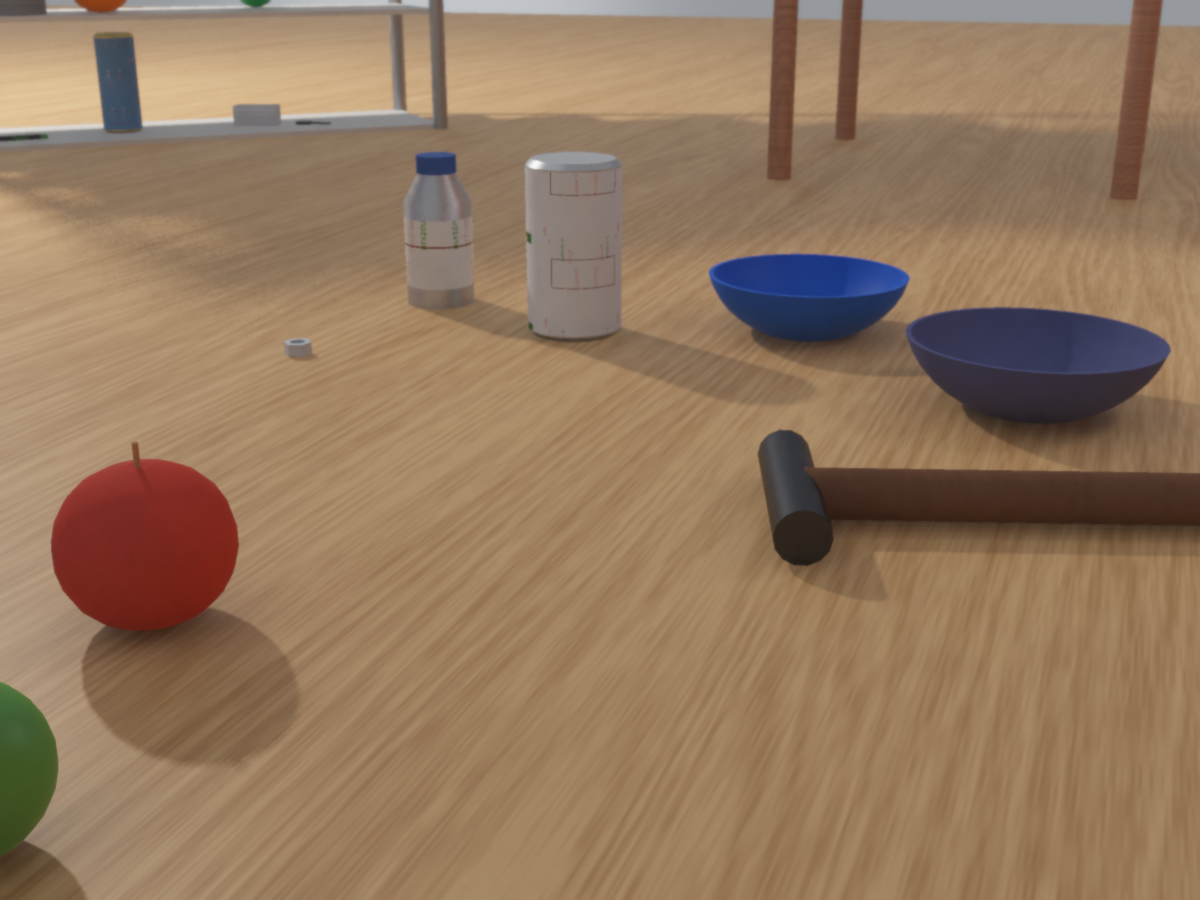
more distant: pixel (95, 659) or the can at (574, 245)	the can at (574, 245)
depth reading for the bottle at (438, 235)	1059 millimeters
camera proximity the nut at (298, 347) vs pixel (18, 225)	the nut at (298, 347)
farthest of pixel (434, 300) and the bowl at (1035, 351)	pixel (434, 300)
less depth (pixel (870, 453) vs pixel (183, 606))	pixel (183, 606)
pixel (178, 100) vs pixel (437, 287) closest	pixel (437, 287)
